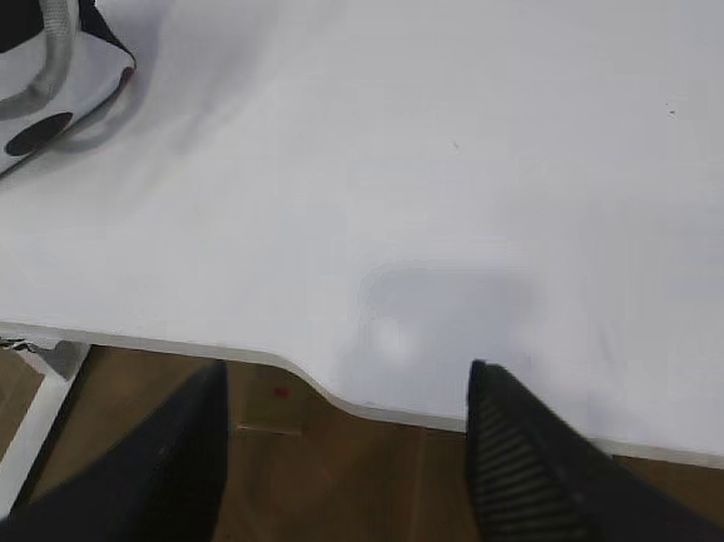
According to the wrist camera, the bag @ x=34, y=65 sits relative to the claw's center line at 33 millimeters up.
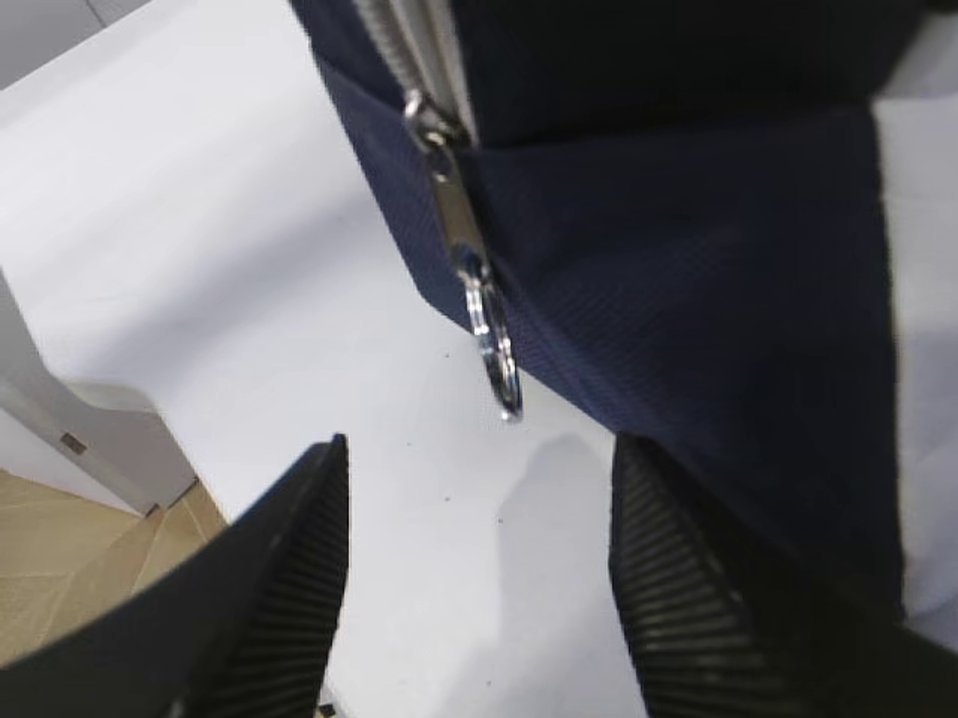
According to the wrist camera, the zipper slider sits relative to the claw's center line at 56 millimeters up.
